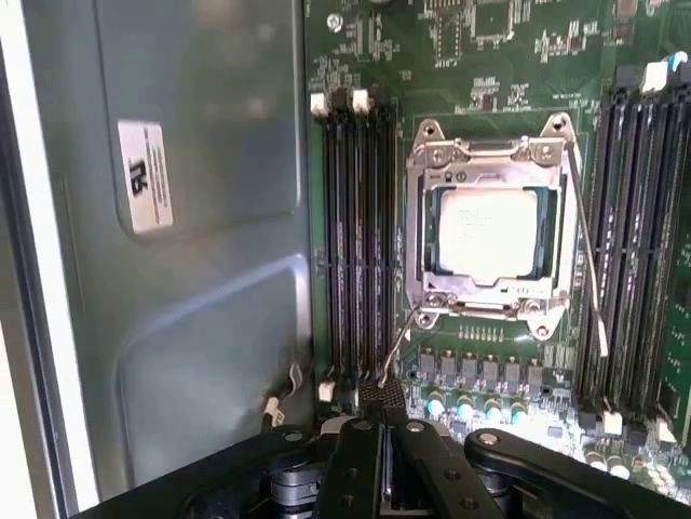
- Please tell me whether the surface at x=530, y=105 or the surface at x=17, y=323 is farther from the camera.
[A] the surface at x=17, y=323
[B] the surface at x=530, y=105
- [B]
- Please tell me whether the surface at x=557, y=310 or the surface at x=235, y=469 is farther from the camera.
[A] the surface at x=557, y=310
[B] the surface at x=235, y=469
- [A]
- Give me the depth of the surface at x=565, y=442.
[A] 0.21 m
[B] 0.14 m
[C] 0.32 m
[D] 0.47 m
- [A]
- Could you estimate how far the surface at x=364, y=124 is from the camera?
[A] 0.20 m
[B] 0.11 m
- [A]
